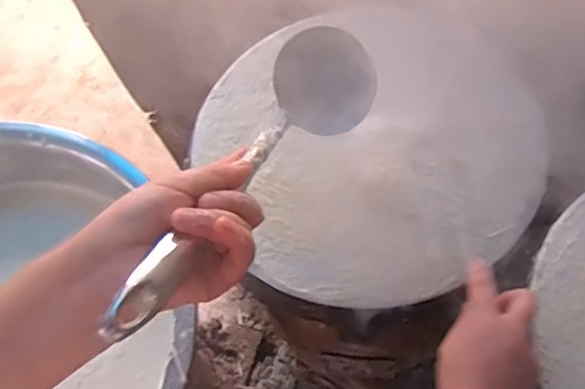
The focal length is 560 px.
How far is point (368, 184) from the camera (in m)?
0.574
